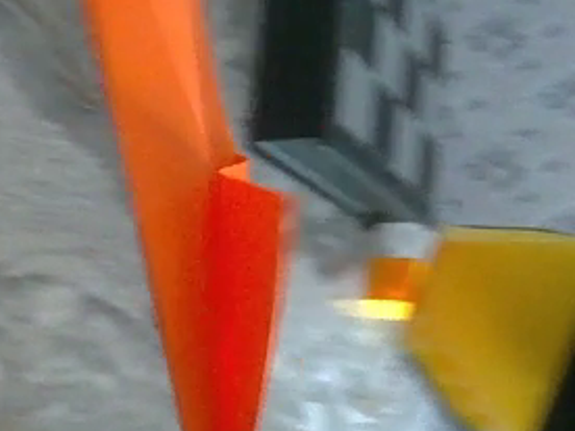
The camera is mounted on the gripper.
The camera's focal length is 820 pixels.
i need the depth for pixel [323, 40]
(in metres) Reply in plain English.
Along the camera's viewing axis, pixel [323, 40] is 0.412 m out.
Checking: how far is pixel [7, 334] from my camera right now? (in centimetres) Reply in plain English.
The z-distance from the camera to pixel [7, 334] is 26.7 cm.
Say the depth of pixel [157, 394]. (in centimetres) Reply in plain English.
The range from the camera to pixel [157, 394] is 34.5 cm.
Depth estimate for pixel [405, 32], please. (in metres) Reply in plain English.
Along the camera's viewing axis, pixel [405, 32] is 0.500 m out.
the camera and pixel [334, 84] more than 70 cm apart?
No
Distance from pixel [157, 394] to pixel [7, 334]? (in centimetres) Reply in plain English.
A straight line from pixel [7, 334] to pixel [157, 394] would be 9.5 cm long.
